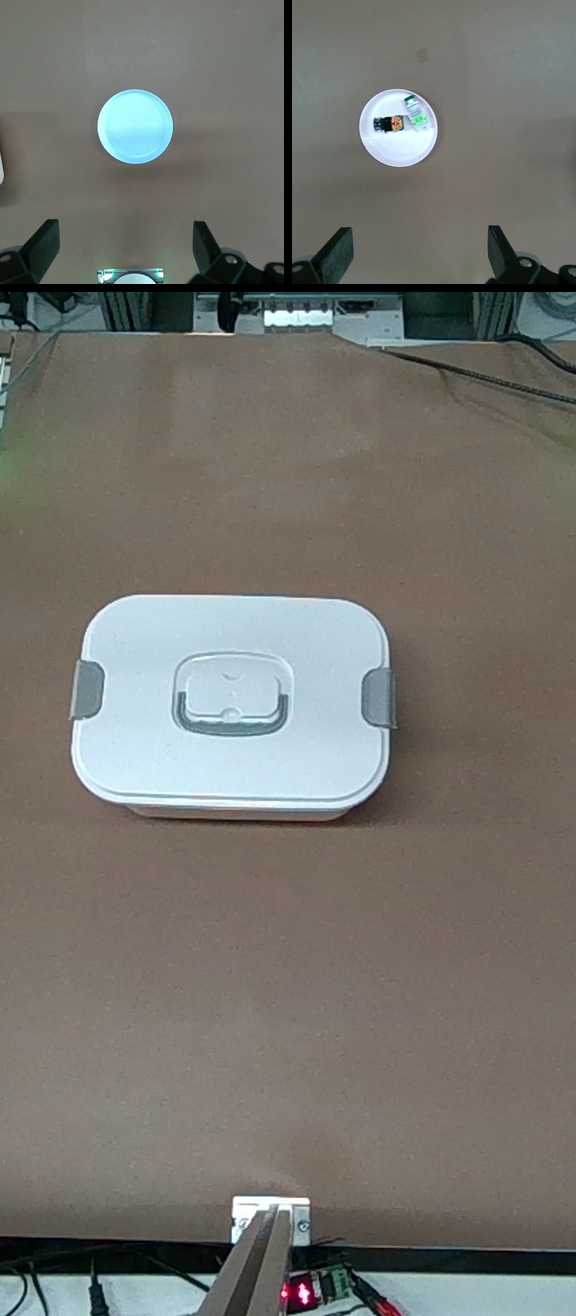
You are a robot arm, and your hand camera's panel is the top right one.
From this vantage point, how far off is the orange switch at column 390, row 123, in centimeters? 52.7 cm.
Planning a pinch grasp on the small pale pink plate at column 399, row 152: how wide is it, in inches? 7.4 in.
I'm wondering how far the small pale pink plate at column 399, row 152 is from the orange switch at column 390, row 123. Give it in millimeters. 80 mm.
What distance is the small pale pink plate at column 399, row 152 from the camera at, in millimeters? 569 mm.
